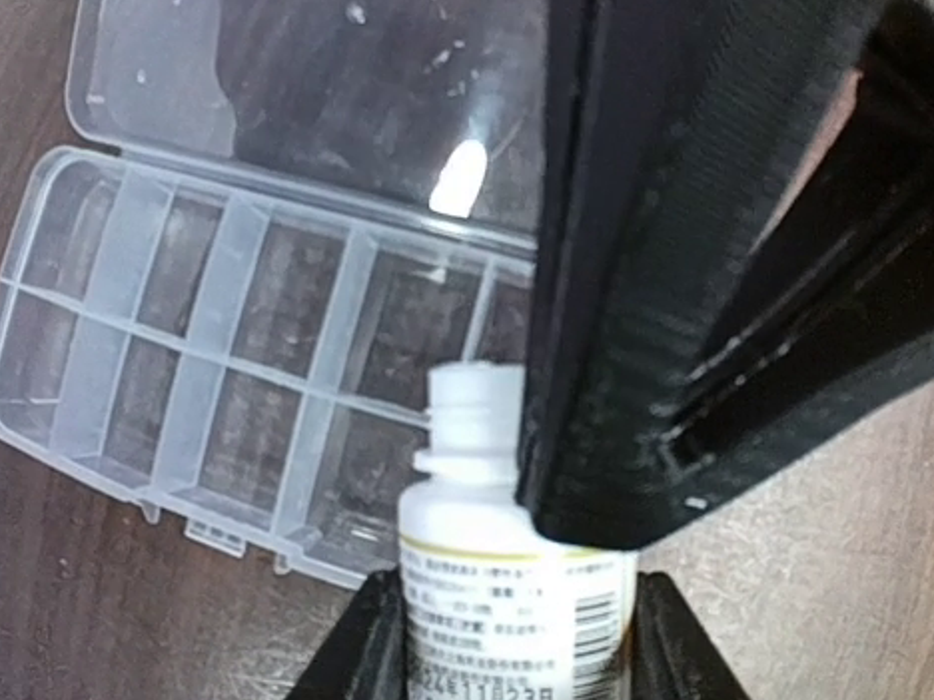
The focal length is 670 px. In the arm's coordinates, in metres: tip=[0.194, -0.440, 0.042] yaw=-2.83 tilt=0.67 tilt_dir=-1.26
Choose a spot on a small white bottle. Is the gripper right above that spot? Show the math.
Small white bottle: pixel (517, 613)
Going straight down, the gripper lands at: (517, 607)
Gap right in the picture: about 0.000 m
Gap up in the picture: about 0.006 m
Picture right, in the arm's axes = (cos(yaw), sin(yaw)) = (cos(-2.83), sin(-2.83)) = (-0.952, -0.307)
Picture up, in the arm's axes = (-sin(yaw), cos(yaw)) = (0.307, -0.952)
Move = gap right * picture right + gap up * picture up = 0.000 * (-0.952, -0.307) + 0.006 * (0.307, -0.952) = (0.002, -0.006) m
Goal = tip + move = (0.194, -0.440) + (0.002, -0.006) = (0.196, -0.446) m
Length of the move = sqrt(0.002^2 + (-0.006)^2) = 0.006 m
Lined up (within 0.02 m)? 0.006 < 0.02, so yes
